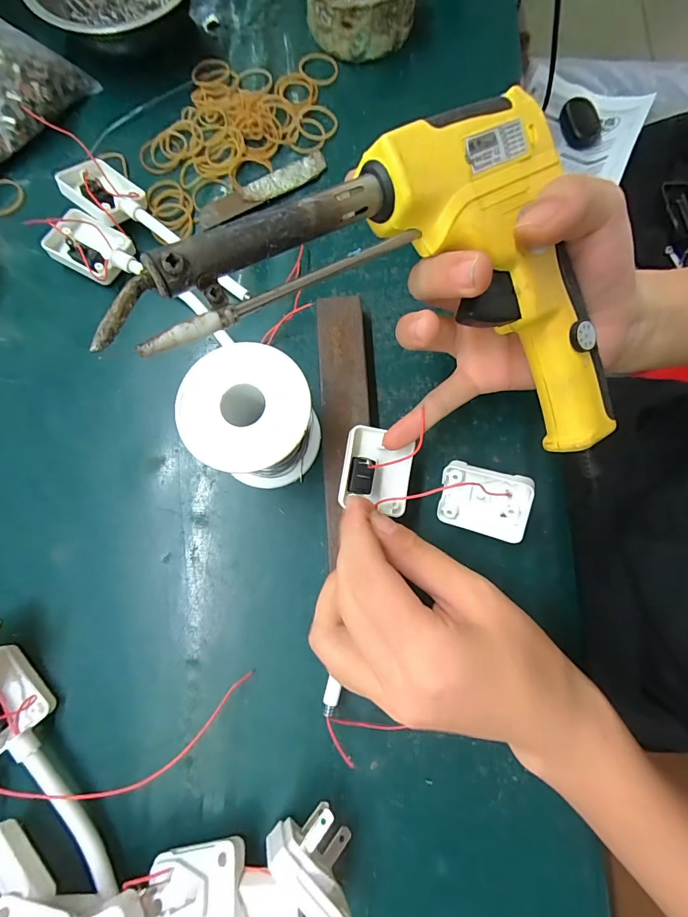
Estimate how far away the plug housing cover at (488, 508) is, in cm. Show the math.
Edges: (441, 483), (532, 506)
Physical span across the line of sight ≈ 5.3 cm
Span in pixels = √((532 − 441)² + (506 − 483)²) = 94 px
Focal length ≈ 400 px
Depth = focal length × physical span ÷ span in pixels = 400 × 5.3 ÷ 94 = 22.6 cm
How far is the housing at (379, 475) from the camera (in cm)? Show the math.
Edges: (358, 425), (344, 507)
Physical span across the line of sight ≈ 4.7 cm
Span in pixels = √((358 − 344)² + (507 − 425)²) = 83 px
Depth = focal length × physical span ÷ span in pixels = 400 × 4.7 ÷ 83 = 22.7 cm
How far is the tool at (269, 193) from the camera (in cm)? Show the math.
Edges: (197, 221), (325, 161)
Physical span across the line of sight ≈ 10.3 cm
Span in pixels = √((325 − 197)² + (221 − 161)²) = 141 px
Depth = focal length × physical span ÷ span in pixels = 400 × 10.3 ÷ 141 = 29.2 cm
